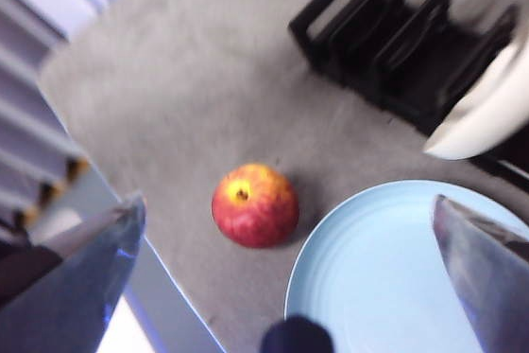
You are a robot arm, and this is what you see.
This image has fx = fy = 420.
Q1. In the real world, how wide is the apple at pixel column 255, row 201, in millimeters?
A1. 77 millimeters

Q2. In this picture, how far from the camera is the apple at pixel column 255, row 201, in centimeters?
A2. 36.0 centimeters

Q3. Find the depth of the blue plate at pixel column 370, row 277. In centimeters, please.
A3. 34.6 centimeters

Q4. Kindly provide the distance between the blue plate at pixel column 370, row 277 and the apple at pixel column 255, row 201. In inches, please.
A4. 4.4 inches

